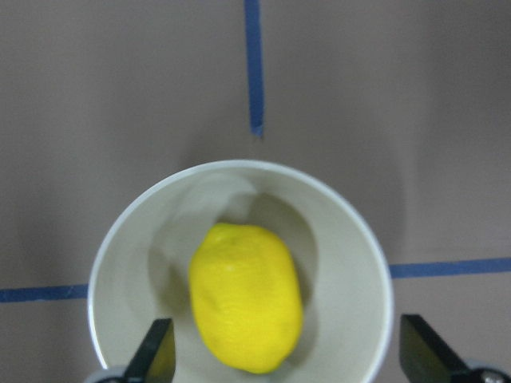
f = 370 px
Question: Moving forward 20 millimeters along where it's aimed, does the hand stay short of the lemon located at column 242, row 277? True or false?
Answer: True.

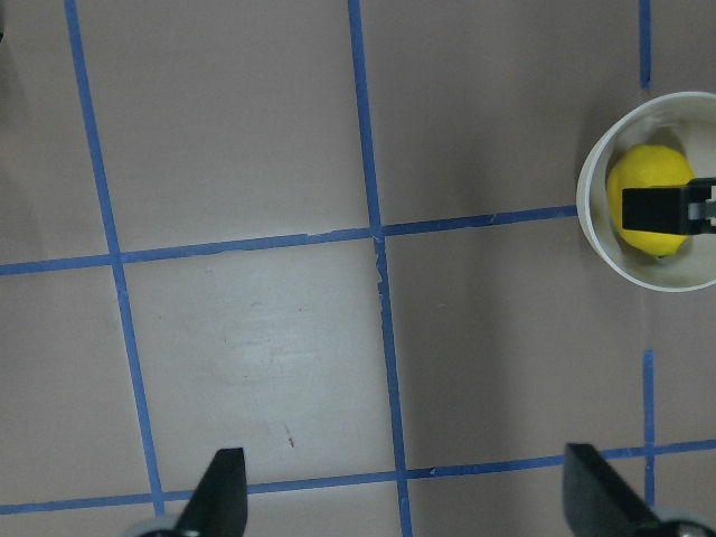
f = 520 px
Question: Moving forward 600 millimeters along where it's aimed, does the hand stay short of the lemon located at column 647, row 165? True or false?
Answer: False.

